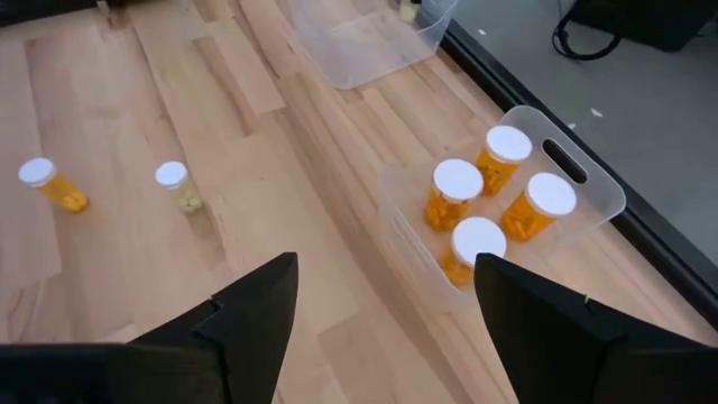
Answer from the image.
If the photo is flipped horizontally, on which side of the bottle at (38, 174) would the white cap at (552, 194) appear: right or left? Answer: left
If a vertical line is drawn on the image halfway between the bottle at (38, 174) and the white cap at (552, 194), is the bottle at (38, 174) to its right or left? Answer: left
